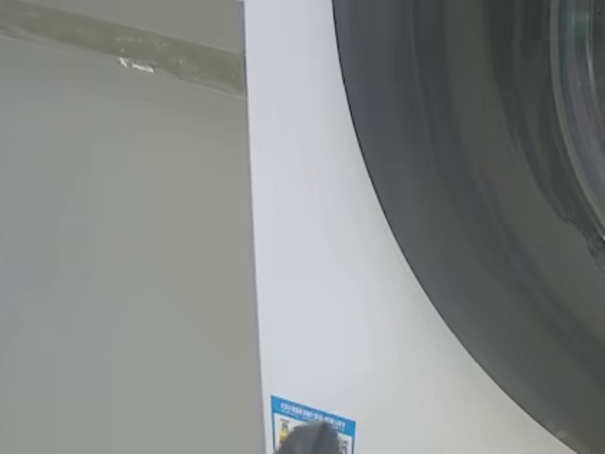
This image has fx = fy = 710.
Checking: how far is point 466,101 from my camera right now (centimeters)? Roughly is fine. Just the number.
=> 32
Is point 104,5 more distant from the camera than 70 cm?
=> Yes
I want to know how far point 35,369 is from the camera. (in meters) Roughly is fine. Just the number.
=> 0.73
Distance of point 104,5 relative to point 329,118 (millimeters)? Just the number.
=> 955
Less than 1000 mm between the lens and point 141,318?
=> Yes
